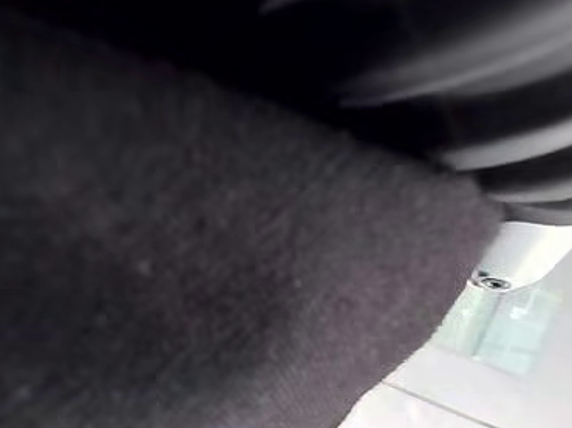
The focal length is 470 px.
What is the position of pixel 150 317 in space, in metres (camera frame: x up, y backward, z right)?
(-0.012, -0.055, -0.016)

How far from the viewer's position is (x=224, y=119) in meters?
0.054

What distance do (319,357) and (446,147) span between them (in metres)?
0.036

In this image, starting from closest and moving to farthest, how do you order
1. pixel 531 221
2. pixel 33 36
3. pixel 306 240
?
pixel 33 36 → pixel 306 240 → pixel 531 221

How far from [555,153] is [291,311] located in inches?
1.78

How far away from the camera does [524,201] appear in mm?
83

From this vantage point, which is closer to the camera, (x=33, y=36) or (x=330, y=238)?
(x=33, y=36)

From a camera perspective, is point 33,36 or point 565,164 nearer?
point 33,36

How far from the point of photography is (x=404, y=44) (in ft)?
0.185

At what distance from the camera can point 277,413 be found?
0.066m

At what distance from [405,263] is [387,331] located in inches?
0.51

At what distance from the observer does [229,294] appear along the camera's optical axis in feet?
0.196

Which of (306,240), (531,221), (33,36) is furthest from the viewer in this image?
(531,221)

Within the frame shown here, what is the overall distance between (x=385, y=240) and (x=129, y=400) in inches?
1.73

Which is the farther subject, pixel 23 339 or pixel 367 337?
pixel 367 337

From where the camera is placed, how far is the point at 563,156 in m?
0.071

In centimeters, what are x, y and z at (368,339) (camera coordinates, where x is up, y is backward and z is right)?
(-2.1, -7.8, 1.4)

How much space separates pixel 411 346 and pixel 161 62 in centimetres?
6.6

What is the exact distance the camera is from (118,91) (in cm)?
4.7

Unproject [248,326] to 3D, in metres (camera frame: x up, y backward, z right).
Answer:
(-0.015, -0.061, -0.005)

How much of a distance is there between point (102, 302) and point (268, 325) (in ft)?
0.074

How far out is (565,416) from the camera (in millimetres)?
746

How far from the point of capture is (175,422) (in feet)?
0.178
